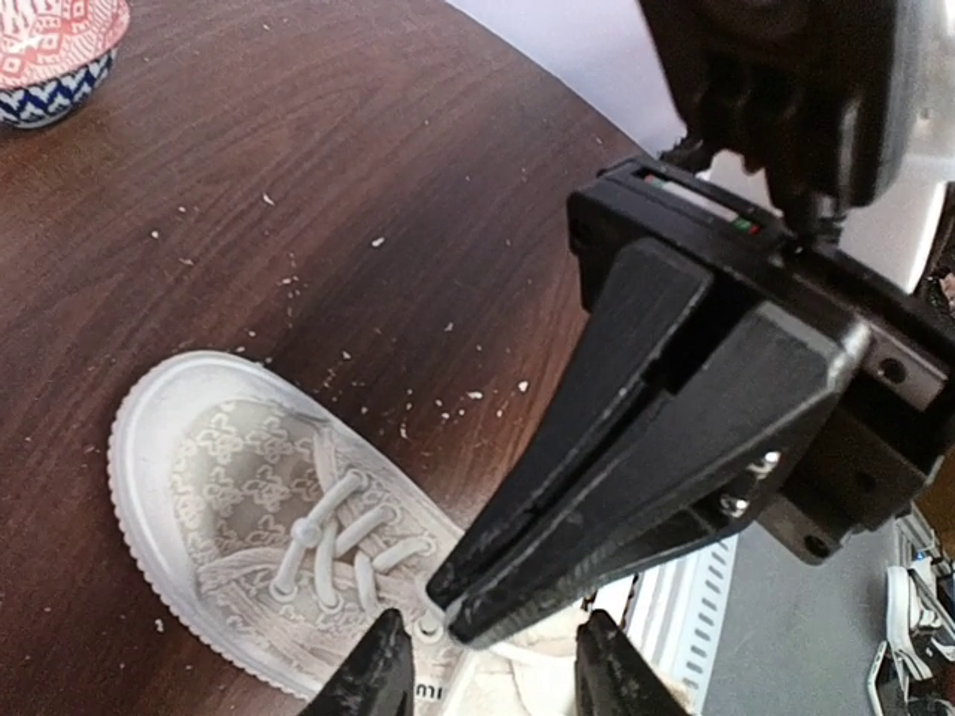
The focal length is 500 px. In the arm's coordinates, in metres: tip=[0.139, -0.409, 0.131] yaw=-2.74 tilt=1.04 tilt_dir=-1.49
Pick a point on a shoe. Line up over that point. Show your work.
Shoe: pixel (306, 533)
Spot straight below the gripper: (496, 633)
Gap right in the picture: about -0.032 m
Gap up in the picture: about 0.028 m
Picture right, in the arm's axes = (cos(yaw), sin(yaw)) = (cos(-2.74), sin(-2.74)) = (-0.920, -0.391)
Picture up, in the arm's axes = (-sin(yaw), cos(yaw)) = (0.391, -0.920)
Move = gap right * picture right + gap up * picture up = -0.032 * (-0.920, -0.391) + 0.028 * (0.391, -0.920) = (0.040, -0.013) m
Goal = tip + move = (0.139, -0.409) + (0.040, -0.013) = (0.179, -0.422) m
Length of the move = sqrt(0.040^2 + (-0.013)^2) = 0.042 m
Lined up to begin with (within 0.02 m)? 0.042 >= 0.02, so no
